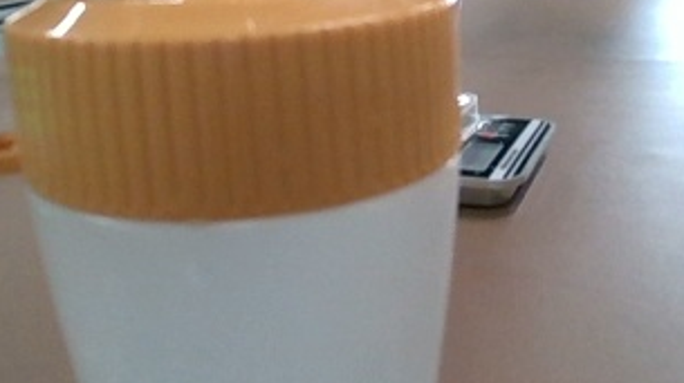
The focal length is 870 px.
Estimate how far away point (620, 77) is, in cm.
82.7
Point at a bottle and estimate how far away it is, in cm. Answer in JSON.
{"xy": [236, 113], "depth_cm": 7.6}
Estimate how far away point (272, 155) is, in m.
0.08
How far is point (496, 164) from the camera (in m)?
0.50
